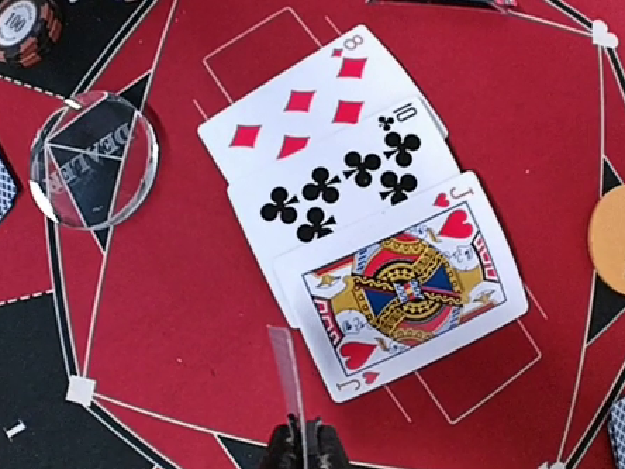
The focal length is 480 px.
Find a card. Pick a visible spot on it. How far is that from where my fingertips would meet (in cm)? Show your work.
Where the fingertips would meet: at (306, 443), depth ≈ 9.2 cm
Card: at (406, 286), depth ≈ 17.1 cm
Ahead = object depth - fingertip depth = 17.1 - 9.2 = 7.9 cm
Right of the fingertips ≈ 3.8 cm
Down from the fingertips ≈ -1.8 cm
Total distance = √(ahead² + right² + down²) = √(7.9² + 3.8² + (-1.8)²) = 8.9 cm
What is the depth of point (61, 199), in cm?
18.9
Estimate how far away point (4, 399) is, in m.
0.178
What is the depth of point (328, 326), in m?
0.172
